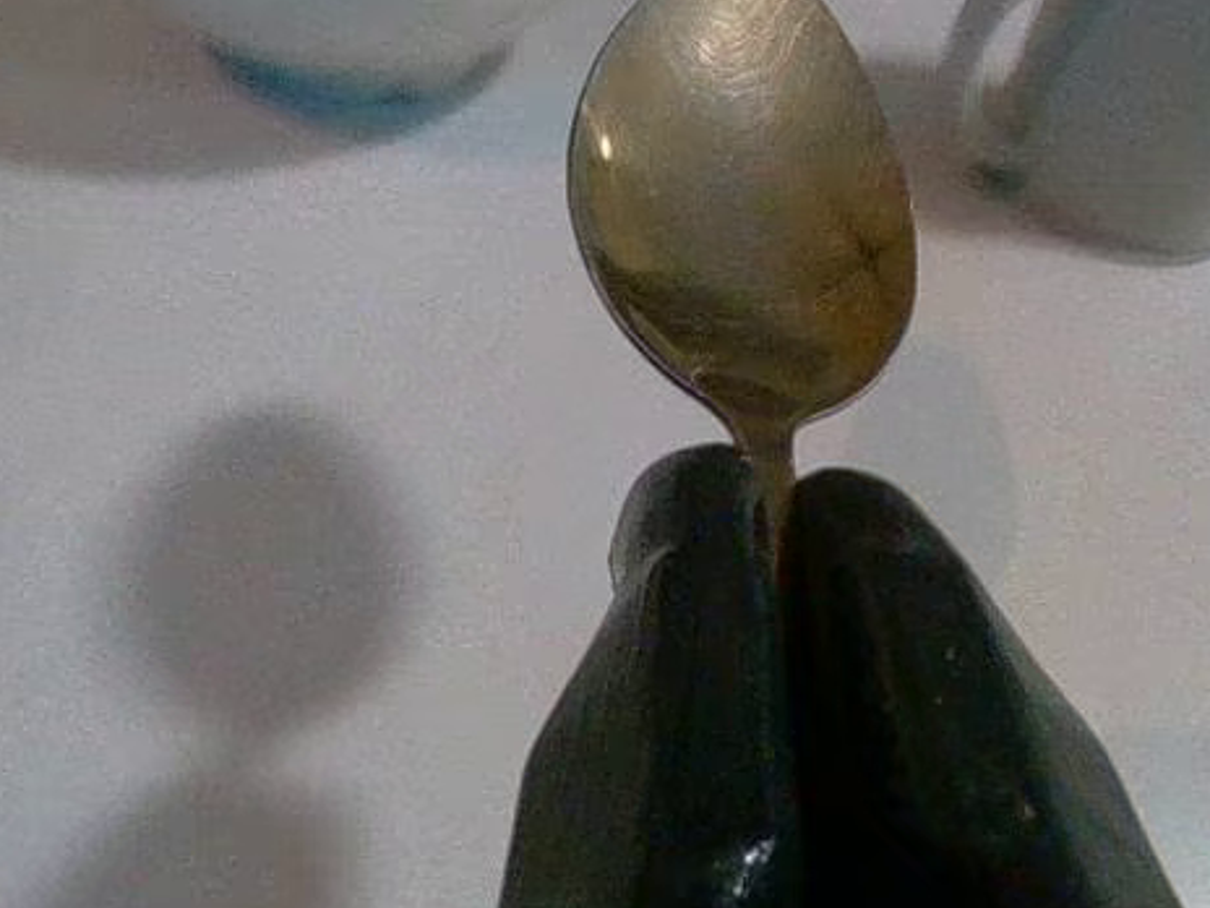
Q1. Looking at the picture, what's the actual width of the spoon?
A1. 4.9 cm.

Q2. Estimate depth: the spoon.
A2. 11.8 cm.

